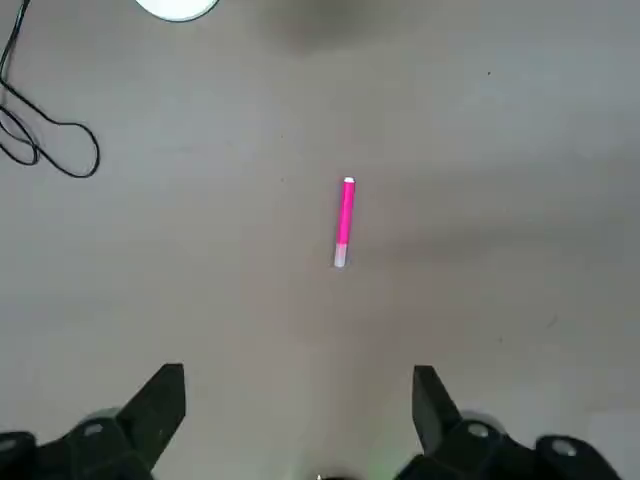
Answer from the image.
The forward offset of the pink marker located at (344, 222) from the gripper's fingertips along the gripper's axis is four hundred fourteen millimetres.
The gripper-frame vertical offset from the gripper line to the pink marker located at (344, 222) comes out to thirty-two millimetres up.
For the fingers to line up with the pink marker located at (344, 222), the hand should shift thirty-four millimetres right.
